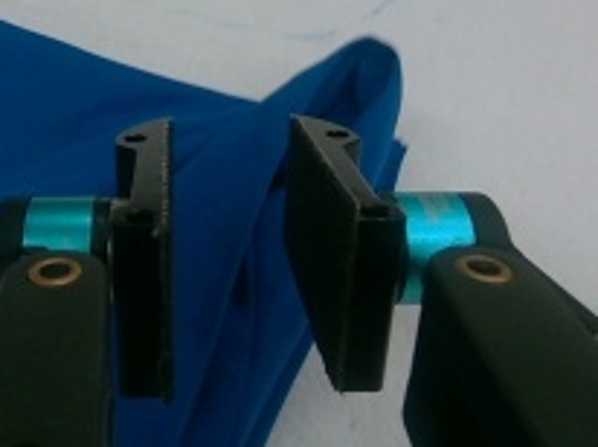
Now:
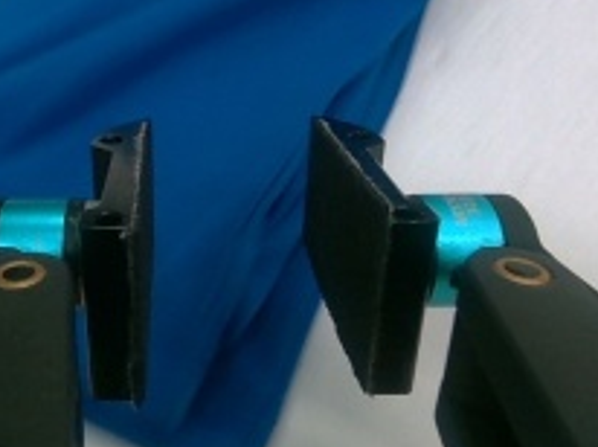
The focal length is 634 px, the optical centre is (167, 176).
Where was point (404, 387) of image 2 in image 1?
on the gripper
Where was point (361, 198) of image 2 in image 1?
on the gripper
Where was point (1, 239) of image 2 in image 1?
on the gripper
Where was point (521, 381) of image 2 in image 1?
on the gripper
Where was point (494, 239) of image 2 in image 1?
on the gripper
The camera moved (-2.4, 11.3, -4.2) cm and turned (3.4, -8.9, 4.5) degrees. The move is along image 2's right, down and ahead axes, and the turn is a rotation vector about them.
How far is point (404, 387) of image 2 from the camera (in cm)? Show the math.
Same point in image 1: it moves with the camera, so can't triangulate
Estimated depth ≈ 8.5 cm
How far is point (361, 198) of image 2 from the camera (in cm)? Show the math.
Same point in image 1: it moves with the camera, so can't triangulate
Estimated depth ≈ 8.5 cm
